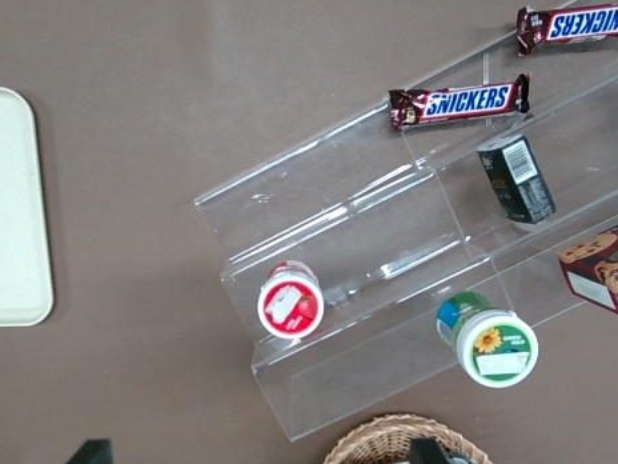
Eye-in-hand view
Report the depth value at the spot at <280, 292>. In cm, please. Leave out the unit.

40.5

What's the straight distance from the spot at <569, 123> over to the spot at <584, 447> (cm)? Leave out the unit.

36.0

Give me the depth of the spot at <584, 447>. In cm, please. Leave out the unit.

59.5

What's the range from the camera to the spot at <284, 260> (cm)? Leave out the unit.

55.6

